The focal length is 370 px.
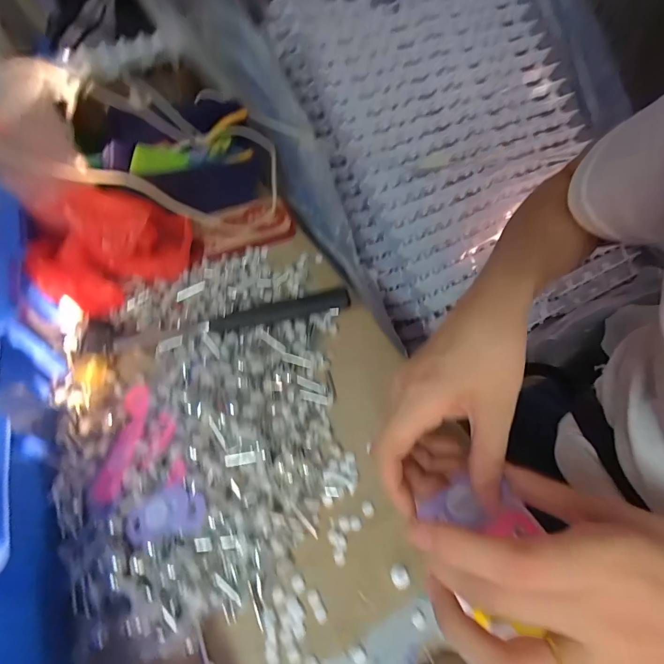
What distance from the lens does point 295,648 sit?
0.730 ft

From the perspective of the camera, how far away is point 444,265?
630 millimetres

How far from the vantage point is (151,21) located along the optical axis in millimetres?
515

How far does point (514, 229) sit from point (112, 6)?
1.939ft

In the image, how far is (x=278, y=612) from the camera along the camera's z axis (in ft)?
0.765

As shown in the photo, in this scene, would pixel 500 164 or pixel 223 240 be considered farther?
pixel 500 164

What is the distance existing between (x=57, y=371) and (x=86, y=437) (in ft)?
0.262

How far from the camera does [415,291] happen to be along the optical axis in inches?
23.99

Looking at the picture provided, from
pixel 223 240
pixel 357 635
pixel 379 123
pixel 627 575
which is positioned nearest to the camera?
pixel 627 575

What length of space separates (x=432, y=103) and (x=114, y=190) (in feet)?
1.900

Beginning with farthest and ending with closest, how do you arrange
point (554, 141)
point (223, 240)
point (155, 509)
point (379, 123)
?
point (554, 141) > point (379, 123) > point (223, 240) > point (155, 509)

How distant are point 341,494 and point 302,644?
87 millimetres

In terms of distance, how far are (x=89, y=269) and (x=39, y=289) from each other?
46 mm

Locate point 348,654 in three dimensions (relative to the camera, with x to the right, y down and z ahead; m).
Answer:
(0.010, 0.189, 0.218)

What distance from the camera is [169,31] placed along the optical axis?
0.513 meters

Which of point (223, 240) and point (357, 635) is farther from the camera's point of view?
point (223, 240)

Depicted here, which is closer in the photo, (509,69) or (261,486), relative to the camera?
(261,486)

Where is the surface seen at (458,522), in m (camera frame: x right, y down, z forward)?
(0.069, 0.103, 0.202)

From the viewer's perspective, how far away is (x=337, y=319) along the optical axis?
348 millimetres

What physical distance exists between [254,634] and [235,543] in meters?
0.053

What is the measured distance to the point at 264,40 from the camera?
20.09 inches

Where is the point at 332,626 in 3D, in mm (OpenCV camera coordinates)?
(0, 179, 226)

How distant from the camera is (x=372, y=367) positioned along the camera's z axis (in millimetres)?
338
